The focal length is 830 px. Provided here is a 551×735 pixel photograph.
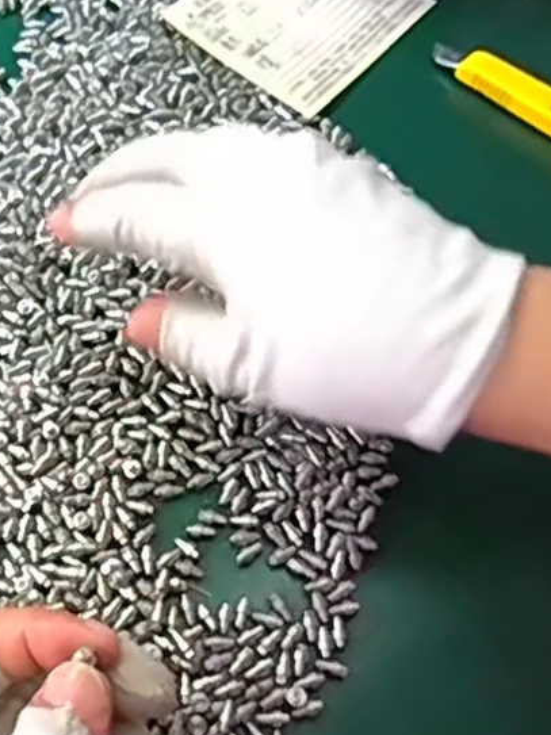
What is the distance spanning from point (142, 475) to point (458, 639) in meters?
0.135

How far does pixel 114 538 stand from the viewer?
0.280 metres

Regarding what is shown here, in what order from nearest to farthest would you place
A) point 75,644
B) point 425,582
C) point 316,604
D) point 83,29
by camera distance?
point 75,644 < point 316,604 < point 425,582 < point 83,29

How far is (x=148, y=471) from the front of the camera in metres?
0.294

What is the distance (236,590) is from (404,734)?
9.4 centimetres

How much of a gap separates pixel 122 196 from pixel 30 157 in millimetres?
116

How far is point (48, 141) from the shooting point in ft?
1.163

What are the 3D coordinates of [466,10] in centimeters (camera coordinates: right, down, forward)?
(9.1, -17.6, 44.2)

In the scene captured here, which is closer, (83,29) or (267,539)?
(267,539)

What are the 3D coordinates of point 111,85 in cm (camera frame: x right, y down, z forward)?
(-7.5, -12.7, 37.5)

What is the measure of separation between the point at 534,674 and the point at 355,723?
67 millimetres

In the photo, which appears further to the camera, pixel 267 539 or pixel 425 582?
pixel 425 582

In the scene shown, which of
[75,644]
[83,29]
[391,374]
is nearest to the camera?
[75,644]

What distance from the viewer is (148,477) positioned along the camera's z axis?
29.3 centimetres

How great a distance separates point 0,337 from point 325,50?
21.2 centimetres

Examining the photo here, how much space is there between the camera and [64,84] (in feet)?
1.236

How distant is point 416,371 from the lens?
0.244 meters

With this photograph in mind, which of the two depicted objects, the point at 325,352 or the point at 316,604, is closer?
the point at 325,352

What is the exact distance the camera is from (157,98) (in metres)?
0.373

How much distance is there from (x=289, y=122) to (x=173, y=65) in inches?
2.35

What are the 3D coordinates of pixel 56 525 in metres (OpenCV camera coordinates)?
(-0.076, 0.055, 0.280)

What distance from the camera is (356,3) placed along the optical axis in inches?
16.88

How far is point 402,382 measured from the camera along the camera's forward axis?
0.806ft
